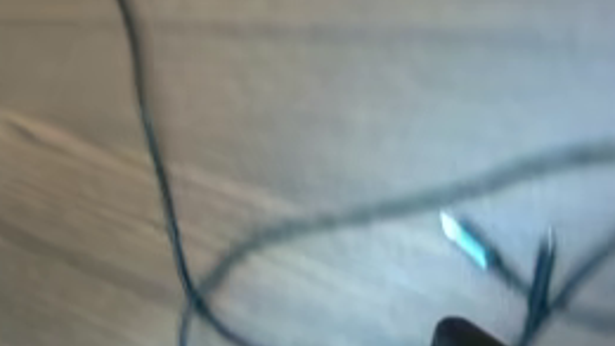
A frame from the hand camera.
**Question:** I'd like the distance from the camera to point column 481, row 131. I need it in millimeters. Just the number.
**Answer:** 429

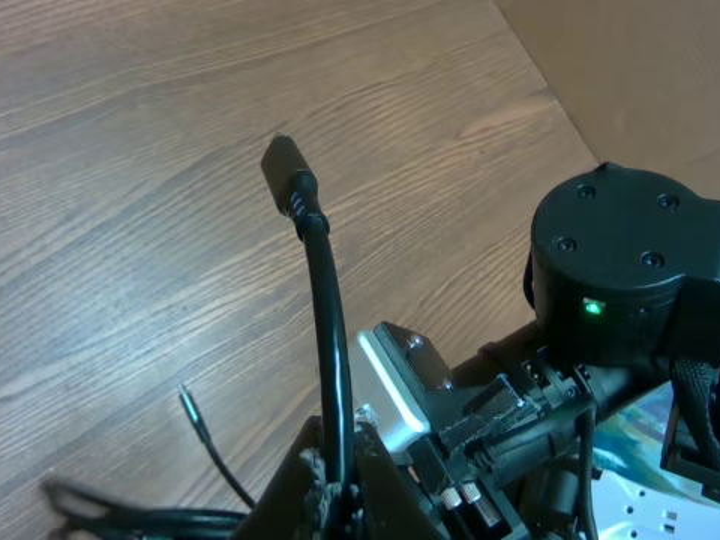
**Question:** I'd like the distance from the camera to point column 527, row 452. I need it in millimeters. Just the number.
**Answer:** 211

